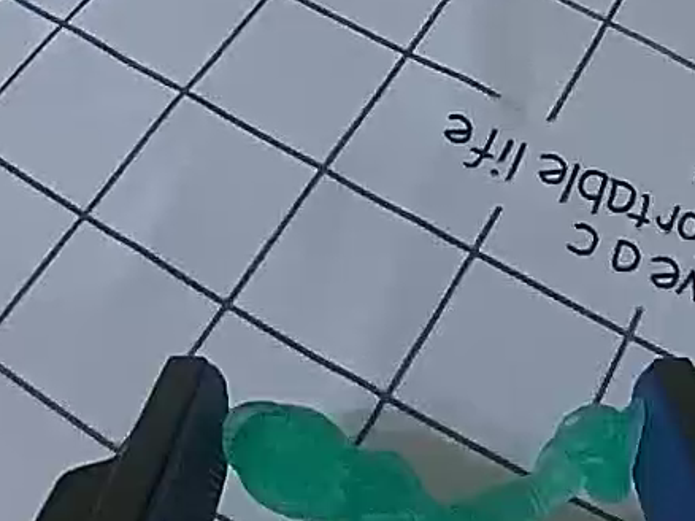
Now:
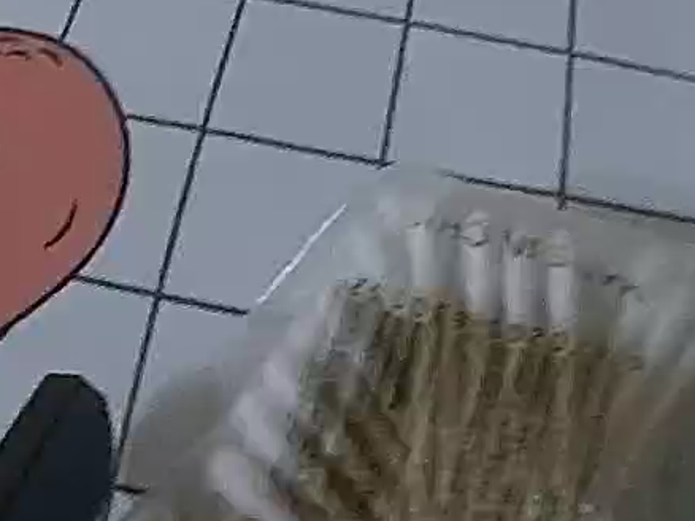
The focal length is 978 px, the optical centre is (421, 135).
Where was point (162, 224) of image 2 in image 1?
out of view
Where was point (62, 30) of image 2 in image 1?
out of view
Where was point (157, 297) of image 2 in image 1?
out of view
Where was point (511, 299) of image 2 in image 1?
out of view
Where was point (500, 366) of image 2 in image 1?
out of view
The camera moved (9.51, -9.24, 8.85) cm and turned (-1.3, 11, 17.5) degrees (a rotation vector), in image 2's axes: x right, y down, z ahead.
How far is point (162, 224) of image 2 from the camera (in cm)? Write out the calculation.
Same point in image 1: out of view, so can't triangulate
Estimated depth ~ 14.4 cm
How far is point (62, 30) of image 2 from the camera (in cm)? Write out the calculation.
Same point in image 1: out of view, so can't triangulate
Estimated depth ~ 16.2 cm
